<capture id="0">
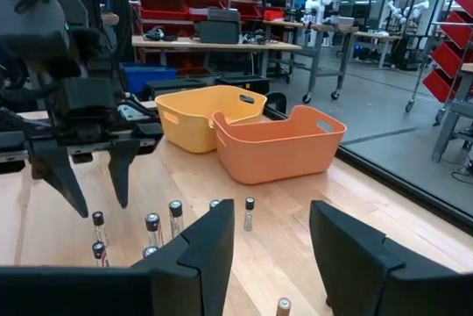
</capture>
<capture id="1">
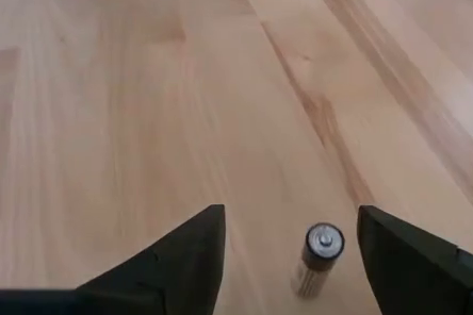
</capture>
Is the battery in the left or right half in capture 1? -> right
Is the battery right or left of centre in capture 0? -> left
